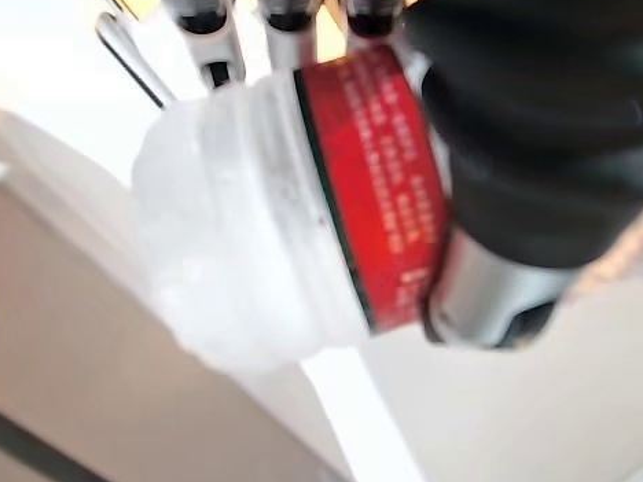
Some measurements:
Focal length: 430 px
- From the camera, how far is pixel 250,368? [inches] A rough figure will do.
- Maybe 4 in.
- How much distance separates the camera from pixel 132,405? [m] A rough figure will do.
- It's roughly 0.18 m from the lens.
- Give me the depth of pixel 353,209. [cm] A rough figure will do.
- Around 9 cm.
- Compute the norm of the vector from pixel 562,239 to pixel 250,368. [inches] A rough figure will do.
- The distance is about 3 in.
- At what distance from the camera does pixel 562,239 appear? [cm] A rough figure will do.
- Looks like 7 cm.
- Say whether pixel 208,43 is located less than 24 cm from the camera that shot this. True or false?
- True.
